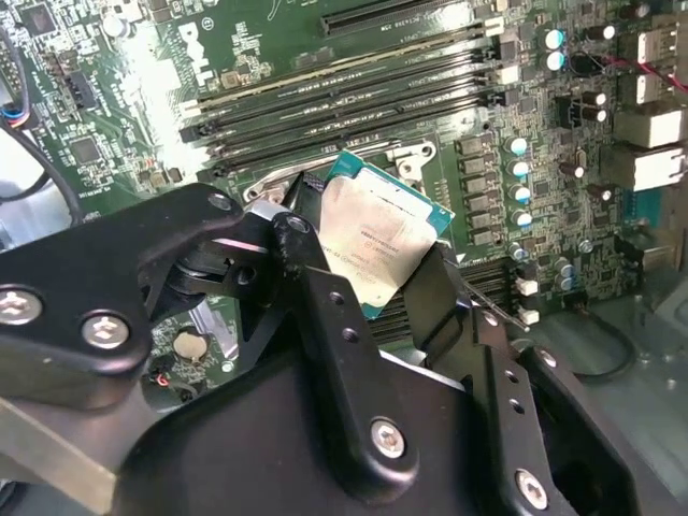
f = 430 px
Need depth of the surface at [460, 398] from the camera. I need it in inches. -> 3.6
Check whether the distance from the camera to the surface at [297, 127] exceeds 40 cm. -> no
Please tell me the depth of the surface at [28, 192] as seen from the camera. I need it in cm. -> 22.7
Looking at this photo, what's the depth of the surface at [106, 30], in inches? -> 7.6
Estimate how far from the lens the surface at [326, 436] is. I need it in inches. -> 2.6
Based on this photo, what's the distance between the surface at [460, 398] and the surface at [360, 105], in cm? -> 15.7
